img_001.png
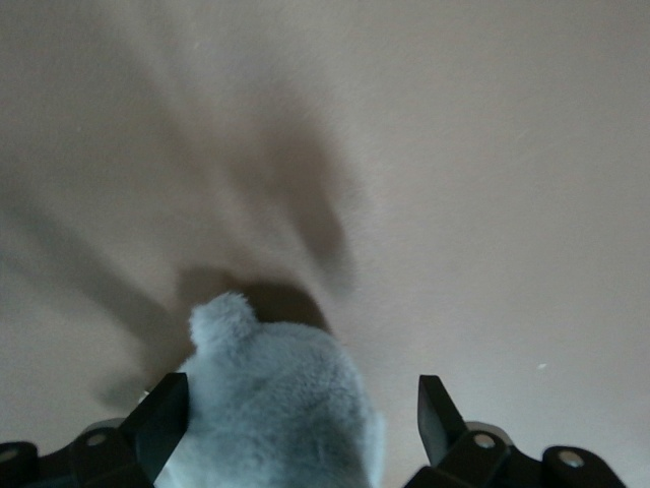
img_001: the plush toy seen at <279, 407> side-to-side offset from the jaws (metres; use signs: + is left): 0.006
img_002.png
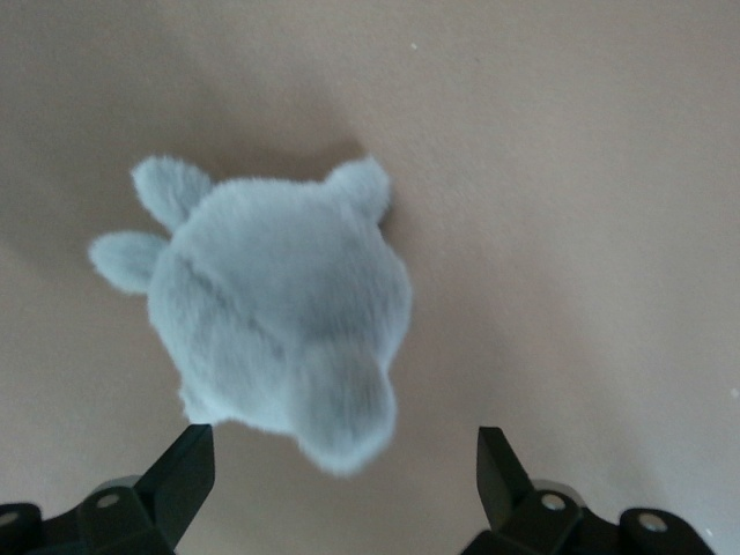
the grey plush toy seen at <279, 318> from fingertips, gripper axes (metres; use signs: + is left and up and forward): (0.022, 0.051, -0.006)
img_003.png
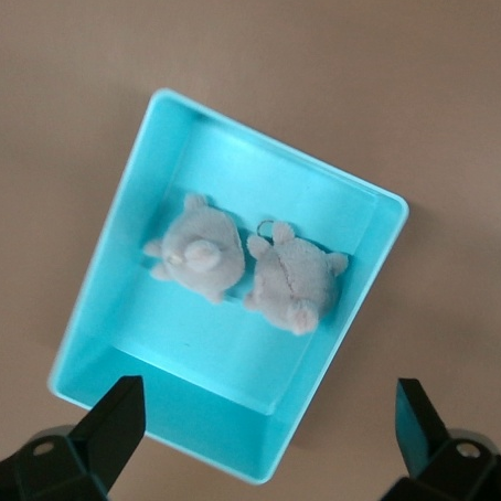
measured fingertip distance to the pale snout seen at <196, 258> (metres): 0.256
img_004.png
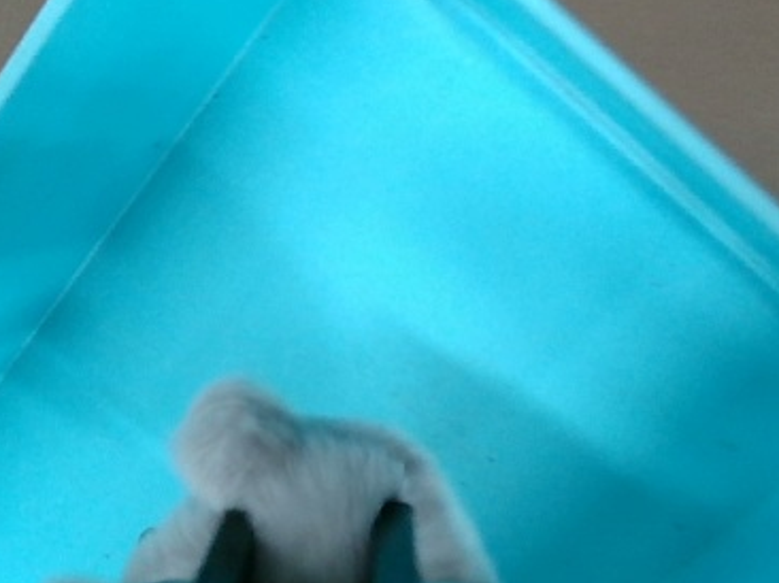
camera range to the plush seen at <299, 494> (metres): 0.157
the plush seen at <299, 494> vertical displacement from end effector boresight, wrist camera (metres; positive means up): 0.020
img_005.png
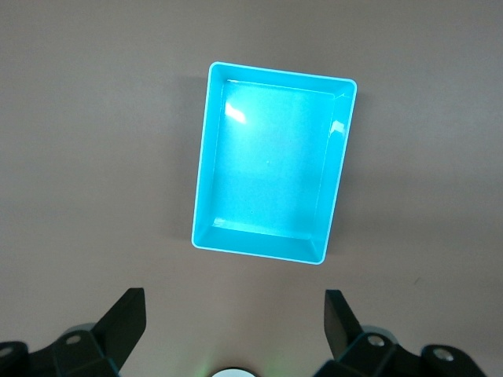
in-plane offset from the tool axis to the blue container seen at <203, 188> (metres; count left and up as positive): (0.083, 0.032)
